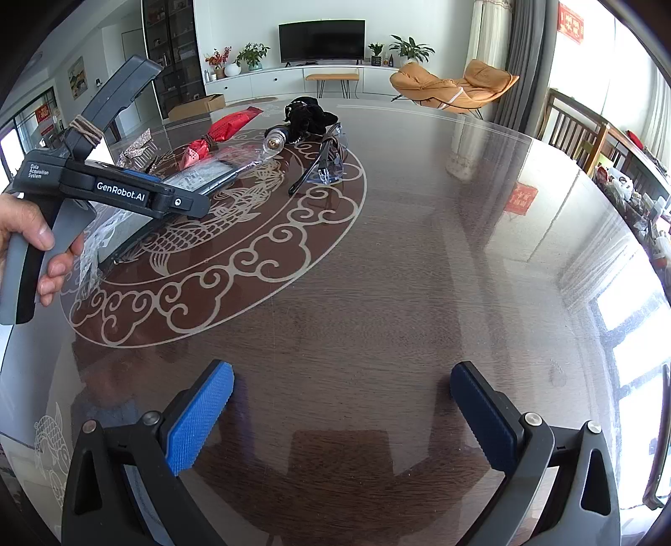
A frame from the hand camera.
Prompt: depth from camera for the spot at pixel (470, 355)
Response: approx. 121 mm

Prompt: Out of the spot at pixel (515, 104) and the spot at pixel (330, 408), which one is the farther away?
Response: the spot at pixel (515, 104)

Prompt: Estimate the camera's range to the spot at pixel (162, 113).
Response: approx. 2222 mm

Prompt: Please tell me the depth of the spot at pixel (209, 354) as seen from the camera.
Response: approx. 121 mm

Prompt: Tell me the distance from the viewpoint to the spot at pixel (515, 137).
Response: approx. 363 mm

